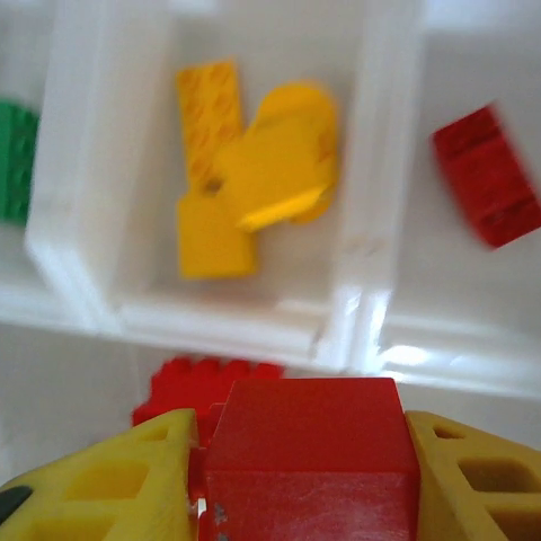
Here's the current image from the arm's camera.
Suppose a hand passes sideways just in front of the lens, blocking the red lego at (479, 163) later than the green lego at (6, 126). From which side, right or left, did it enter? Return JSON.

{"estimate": "left"}

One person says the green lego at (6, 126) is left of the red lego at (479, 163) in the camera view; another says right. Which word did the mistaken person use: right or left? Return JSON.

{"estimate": "right"}

